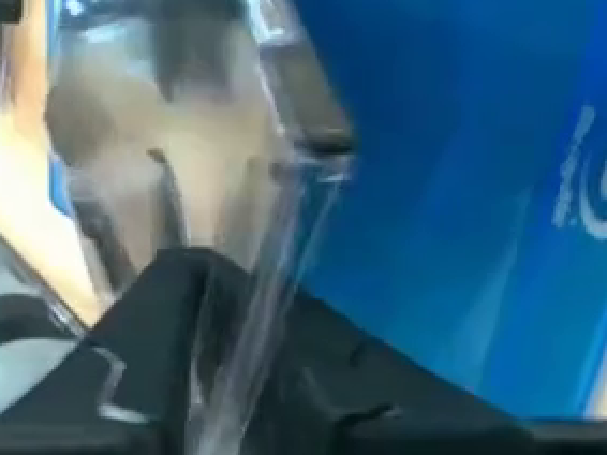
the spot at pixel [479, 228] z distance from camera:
0.150 meters
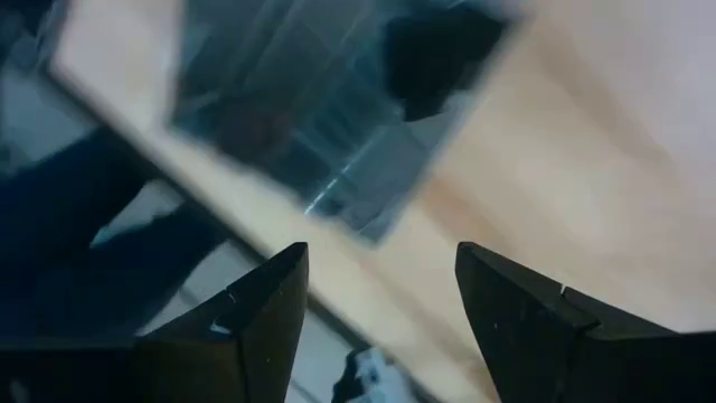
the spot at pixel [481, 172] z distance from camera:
0.152 meters
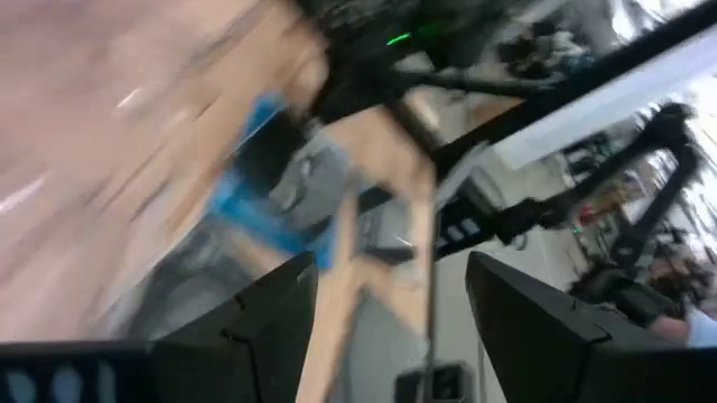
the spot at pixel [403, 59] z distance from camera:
0.402 meters
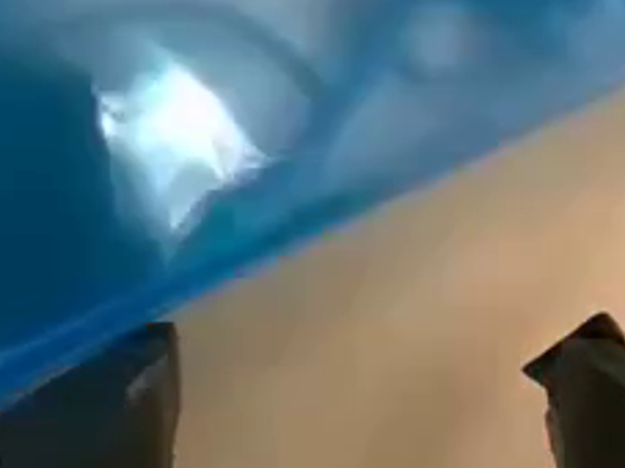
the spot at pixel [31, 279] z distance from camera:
0.111 meters
